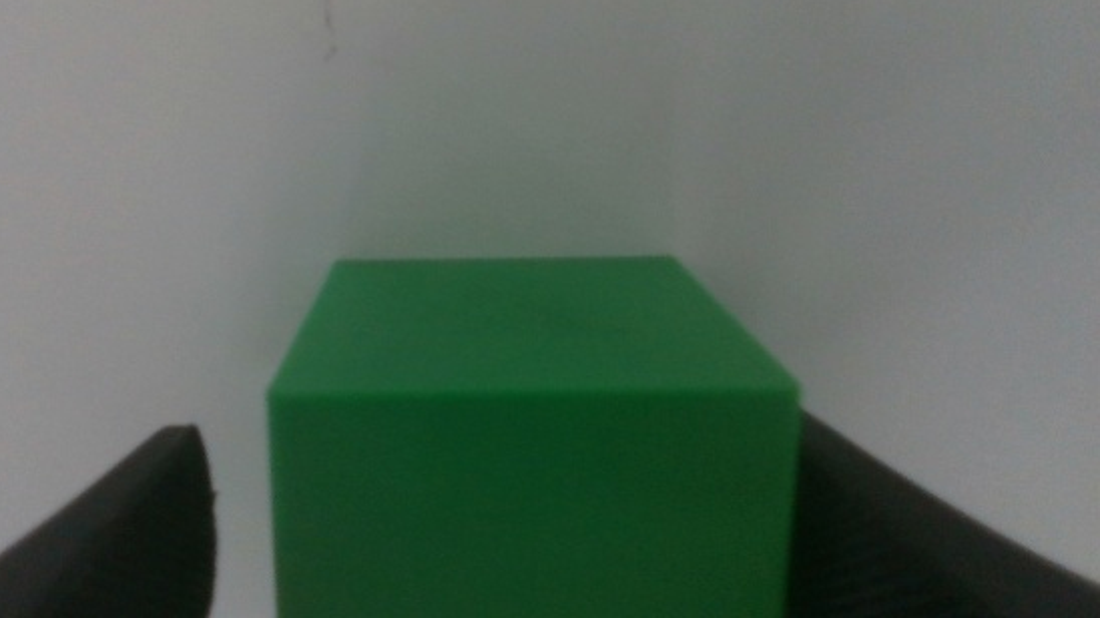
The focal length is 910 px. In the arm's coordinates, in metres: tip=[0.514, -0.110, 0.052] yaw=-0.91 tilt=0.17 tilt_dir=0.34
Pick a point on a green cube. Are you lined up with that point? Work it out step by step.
Green cube: pixel (530, 428)
Where the gripper would land: (487, 493)
Error right in the image ≈ 0.003 m
Error up in the image ≈ 0.017 m
Image right, in the arm's axes = (cos(yaw), sin(yaw)) = (cos(-0.91), sin(-0.91)) = (0.614, -0.790)
Image up, in the arm's axes = (-sin(yaw), cos(yaw)) = (0.790, 0.614)
Move = error right * image right + error up * image up = 0.003 * (0.614, -0.790) + 0.017 * (0.790, 0.614) = (0.015, 0.008) m
Target = tip + move = (0.514, -0.110) + (0.015, 0.008) = (0.529, -0.102) m
Distance to move = sqrt(0.015^2 + 0.008^2) = 0.017 m
Lined up (within 0.02 m)? 0.017 < 0.02, so yes
